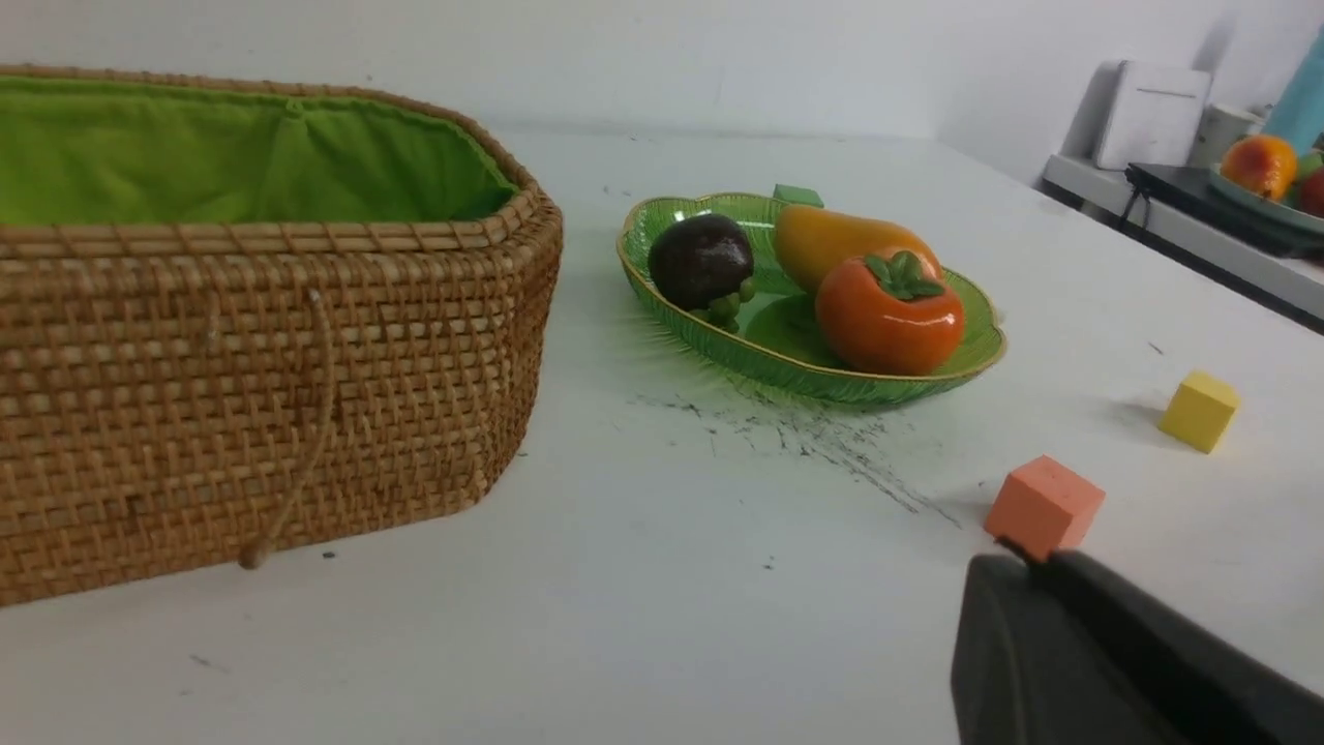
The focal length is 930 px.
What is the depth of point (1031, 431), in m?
0.570
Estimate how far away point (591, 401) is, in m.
0.489
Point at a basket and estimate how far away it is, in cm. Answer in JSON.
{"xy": [269, 376], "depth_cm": 30.0}
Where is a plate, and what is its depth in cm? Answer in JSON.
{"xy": [788, 363], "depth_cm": 49.1}
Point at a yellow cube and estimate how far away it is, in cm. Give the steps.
Location: (1202, 407)
Endpoints: (1184, 441), (1217, 379)
Apparent size = √((1217 - 1184)² + (441 - 379)²) = 70 px
Actual size ≈ 4.6 cm
Depth = focal length × actual size / apparent size = 930 × 4.6 / 70 = 61.1 cm
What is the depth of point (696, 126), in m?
0.968
